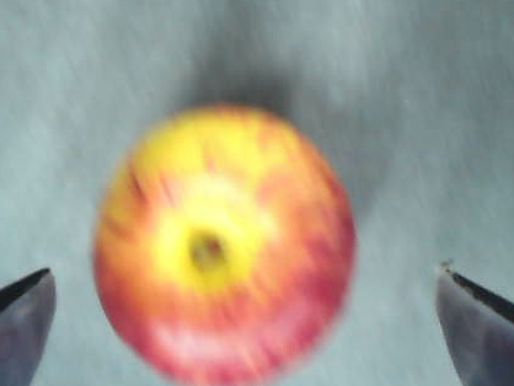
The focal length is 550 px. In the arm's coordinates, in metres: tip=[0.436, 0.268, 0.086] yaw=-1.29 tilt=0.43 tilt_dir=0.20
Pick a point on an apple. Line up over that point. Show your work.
Apple: pixel (225, 245)
Where the gripper would land: (252, 282)
Offset right in the picture ~ -0.007 m
Offset up in the picture ~ 0.009 m
Picture right, in the arm's axes = (cos(yaw), sin(yaw)) = (cos(-1.29), sin(-1.29)) = (0.277, -0.961)
Picture up, in the arm's axes = (-sin(yaw), cos(yaw)) = (0.961, 0.277)
Move = offset right * picture right + offset up * picture up = -0.007 * (0.277, -0.961) + 0.009 * (0.961, 0.277) = (0.007, 0.009) m
Goal = tip + move = (0.436, 0.268) + (0.007, 0.009) = (0.443, 0.277) m
Distance to move = sqrt(0.007**2 + 0.009**2) = 0.011 m
Lined up before the move (within 0.02 m)? 0.011 < 0.02, so yes
